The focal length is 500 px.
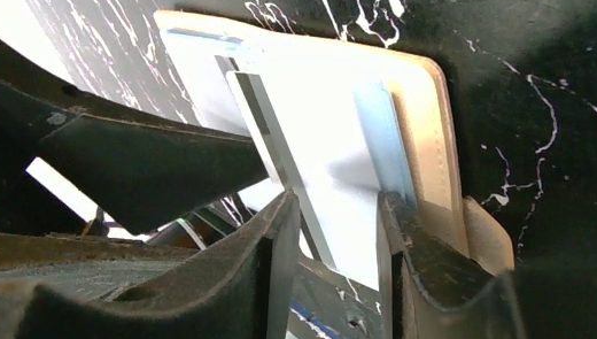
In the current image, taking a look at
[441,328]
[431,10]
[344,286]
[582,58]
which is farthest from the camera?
[344,286]

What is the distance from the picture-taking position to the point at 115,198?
0.21 m

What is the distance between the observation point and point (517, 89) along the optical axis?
3.64 inches

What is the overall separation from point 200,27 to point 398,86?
10.4cm

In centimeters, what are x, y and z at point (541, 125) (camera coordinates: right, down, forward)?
(4.8, -0.9, 9.3)

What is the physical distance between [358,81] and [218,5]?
7.8 centimetres

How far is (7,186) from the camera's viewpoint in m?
0.19

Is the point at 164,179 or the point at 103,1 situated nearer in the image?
the point at 164,179

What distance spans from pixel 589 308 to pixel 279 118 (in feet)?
0.46

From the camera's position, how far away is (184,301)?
72 millimetres

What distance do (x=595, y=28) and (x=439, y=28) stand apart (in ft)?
0.11

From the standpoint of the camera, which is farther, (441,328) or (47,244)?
(47,244)

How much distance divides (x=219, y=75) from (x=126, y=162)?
1.94 inches

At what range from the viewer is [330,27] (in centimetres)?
13.2

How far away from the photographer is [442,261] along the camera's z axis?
0.09 metres

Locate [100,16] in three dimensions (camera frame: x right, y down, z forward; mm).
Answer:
(-126, -98, 332)

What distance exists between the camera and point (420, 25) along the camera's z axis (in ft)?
0.34

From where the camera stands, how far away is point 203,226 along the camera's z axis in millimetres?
440

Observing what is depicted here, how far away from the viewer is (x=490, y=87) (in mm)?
98

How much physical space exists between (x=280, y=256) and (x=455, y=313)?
0.09 meters

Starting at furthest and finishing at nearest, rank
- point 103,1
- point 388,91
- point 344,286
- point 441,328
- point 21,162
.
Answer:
point 103,1 > point 344,286 > point 21,162 > point 388,91 > point 441,328

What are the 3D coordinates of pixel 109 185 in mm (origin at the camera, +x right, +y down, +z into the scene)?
(-73, 6, 206)

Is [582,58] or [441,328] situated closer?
[441,328]
